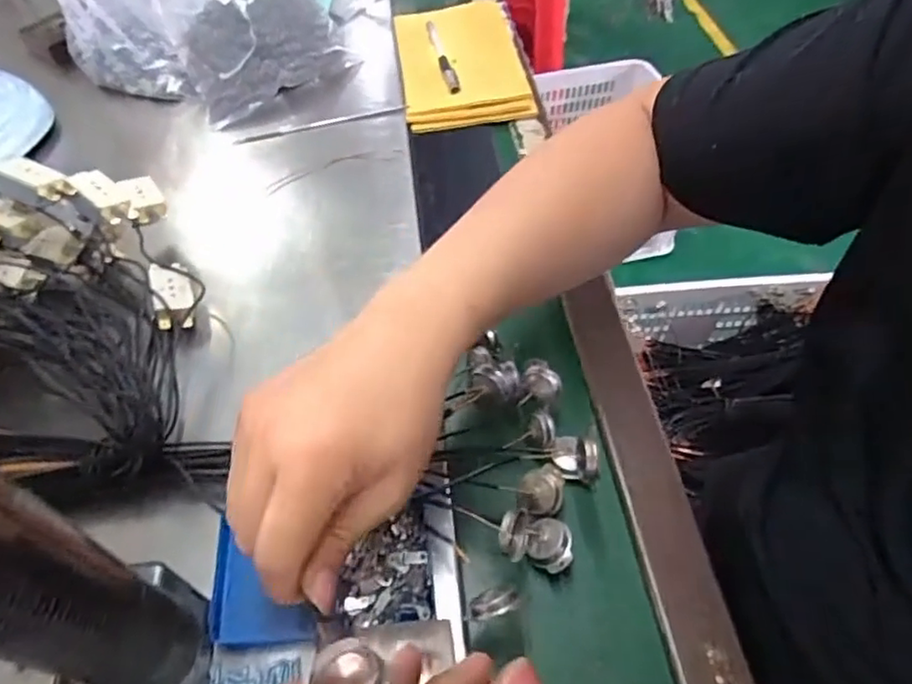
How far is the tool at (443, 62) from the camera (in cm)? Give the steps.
Opposite edges: (427, 21), (457, 94)
Real size across the view ≈ 8.5 cm
Size in pixels = sqrt((457 - 427)^2 + (94 - 21)^2) = 79 px
Focal length ≈ 620 px
Distance = focal length * real size / size in pixels = 620 * 8.5 / 79 = 66.7 cm
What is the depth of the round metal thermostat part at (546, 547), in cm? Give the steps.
Opposite edges: (550, 517), (550, 576)
Real size across the view ≈ 3.3 cm
Size in pixels = 576 - 517 = 59 px
Distance = focal length * real size / size in pixels = 620 * 3.3 / 59 = 34.7 cm
